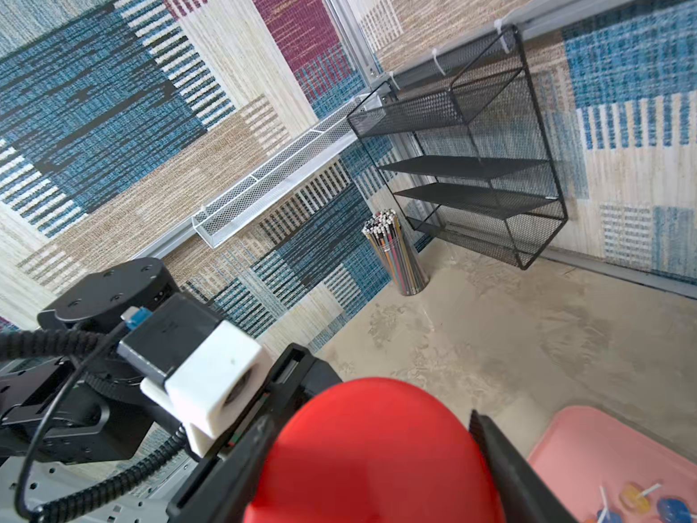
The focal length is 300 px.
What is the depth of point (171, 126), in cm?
57.2
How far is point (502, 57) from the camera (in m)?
0.41
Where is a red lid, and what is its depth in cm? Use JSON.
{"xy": [377, 465], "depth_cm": 7.4}
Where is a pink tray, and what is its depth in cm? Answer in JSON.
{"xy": [589, 452], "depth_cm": 35.5}
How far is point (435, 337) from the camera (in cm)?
60.0
